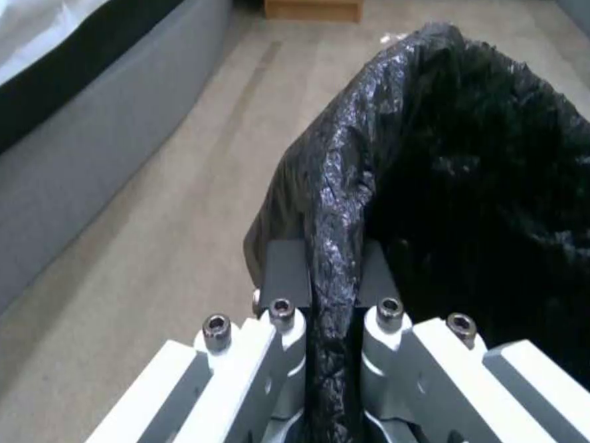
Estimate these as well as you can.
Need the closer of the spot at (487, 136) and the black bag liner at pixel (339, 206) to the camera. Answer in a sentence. The spot at (487, 136) and the black bag liner at pixel (339, 206) differ in depth, and the closer of them is the black bag liner at pixel (339, 206).
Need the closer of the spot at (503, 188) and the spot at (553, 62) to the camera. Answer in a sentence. The spot at (503, 188) and the spot at (553, 62) differ in depth, and the closer of them is the spot at (503, 188).
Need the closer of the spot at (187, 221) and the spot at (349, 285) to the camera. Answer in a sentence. The spot at (187, 221) and the spot at (349, 285) differ in depth, and the closer of them is the spot at (349, 285).
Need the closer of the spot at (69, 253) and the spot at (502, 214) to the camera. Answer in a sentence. The spot at (69, 253) and the spot at (502, 214) differ in depth, and the closer of them is the spot at (502, 214).
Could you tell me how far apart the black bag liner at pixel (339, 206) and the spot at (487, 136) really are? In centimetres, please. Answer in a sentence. Measured point to point, the black bag liner at pixel (339, 206) and the spot at (487, 136) are 10.7 centimetres apart.
